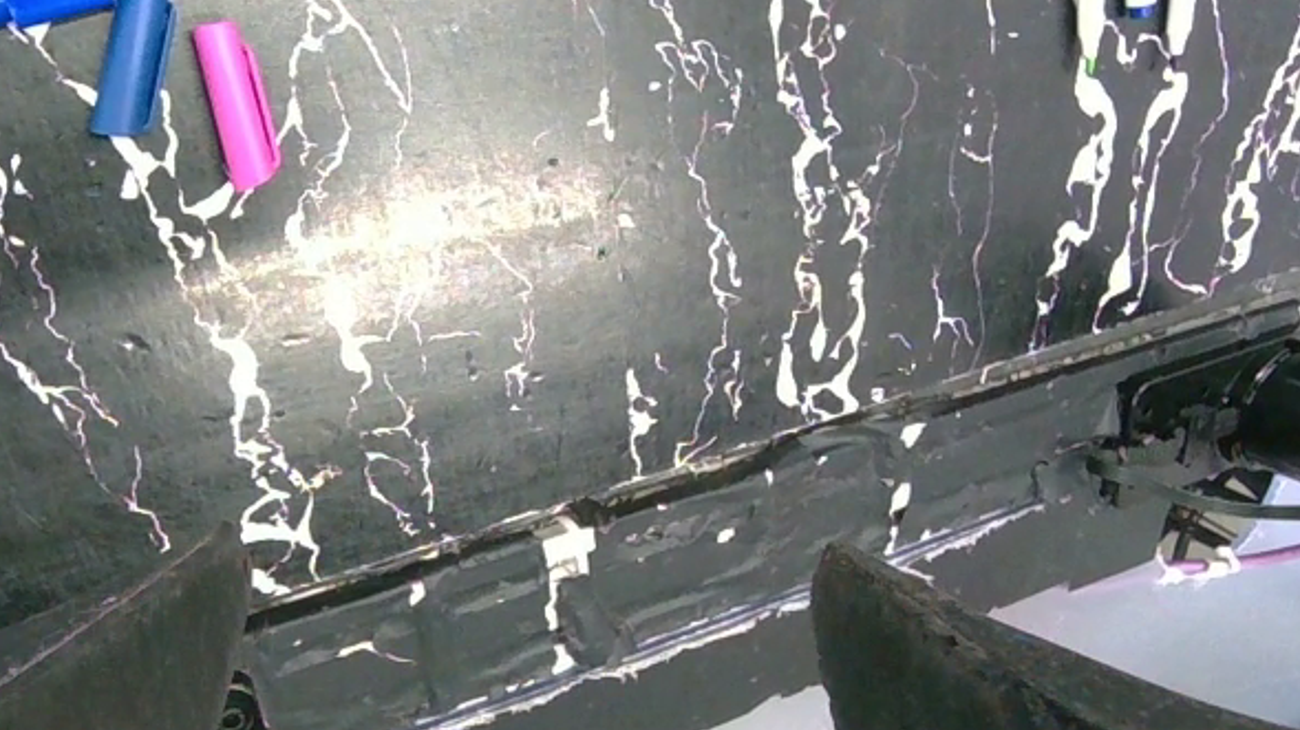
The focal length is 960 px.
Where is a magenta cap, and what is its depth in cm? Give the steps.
Position in the image: (232, 73)
Edge pixels: (218, 23), (259, 183)
Apparent size = √((259 - 218)² + (183 - 23)²) = 165 px
Real size ≈ 4.0 cm
Distance from the camera = focal length · real size / apparent size = 960 · 4.0 / 165 = 23.3 cm
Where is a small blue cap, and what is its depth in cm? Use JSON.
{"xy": [142, 38], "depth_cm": 23.3}
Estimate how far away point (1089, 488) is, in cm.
46.7
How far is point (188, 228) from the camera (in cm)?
26.3
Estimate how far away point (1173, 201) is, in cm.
41.5
